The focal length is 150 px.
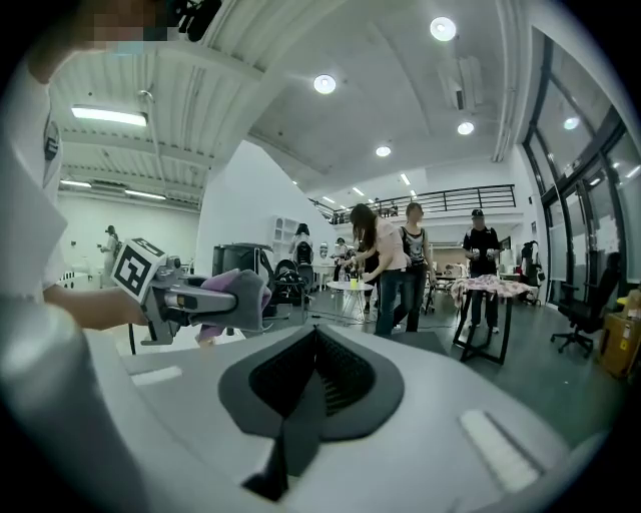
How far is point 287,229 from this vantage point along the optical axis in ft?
12.310

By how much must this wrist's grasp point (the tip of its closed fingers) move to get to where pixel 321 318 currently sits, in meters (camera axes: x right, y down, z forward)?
(0.041, 1.025, 2.150)

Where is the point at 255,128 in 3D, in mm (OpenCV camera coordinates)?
(-2537, -4878, 4898)

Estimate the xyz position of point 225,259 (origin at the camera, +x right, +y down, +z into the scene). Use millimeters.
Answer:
(-1314, 135, 1947)

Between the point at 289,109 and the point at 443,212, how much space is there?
6.334 m

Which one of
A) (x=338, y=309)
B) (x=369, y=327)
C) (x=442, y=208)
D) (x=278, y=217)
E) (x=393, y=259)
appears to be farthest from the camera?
(x=442, y=208)

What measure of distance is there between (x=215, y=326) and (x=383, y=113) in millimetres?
6407

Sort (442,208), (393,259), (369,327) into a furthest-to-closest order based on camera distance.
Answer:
(442,208), (369,327), (393,259)

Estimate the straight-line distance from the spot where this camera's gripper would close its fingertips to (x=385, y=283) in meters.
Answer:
1.437

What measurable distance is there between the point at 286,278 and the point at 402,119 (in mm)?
6219

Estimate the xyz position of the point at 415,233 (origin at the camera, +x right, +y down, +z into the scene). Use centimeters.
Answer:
(111.2, -18.0, 157.3)

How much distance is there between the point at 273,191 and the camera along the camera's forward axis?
11.722ft

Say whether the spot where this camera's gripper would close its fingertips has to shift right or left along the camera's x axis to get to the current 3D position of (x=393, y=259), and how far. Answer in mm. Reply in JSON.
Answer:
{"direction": "right", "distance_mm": 686}

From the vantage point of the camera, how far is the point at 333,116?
4.334 metres

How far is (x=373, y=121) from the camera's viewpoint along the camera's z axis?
14.022 ft

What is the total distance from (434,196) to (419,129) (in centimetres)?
257.6

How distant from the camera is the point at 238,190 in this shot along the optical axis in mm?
2861

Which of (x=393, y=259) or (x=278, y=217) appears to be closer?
(x=393, y=259)

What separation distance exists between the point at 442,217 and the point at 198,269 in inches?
258.27

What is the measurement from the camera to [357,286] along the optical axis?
1482 millimetres

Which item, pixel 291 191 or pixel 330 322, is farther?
pixel 291 191

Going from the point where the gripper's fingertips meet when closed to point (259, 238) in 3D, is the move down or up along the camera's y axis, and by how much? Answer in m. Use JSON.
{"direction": "up", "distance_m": 0.291}

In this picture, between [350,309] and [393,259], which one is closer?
[393,259]

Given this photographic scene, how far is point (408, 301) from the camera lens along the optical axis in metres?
1.447

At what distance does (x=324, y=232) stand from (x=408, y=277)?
372.9 centimetres

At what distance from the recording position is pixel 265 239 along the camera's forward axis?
3.401 meters

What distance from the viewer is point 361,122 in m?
4.418
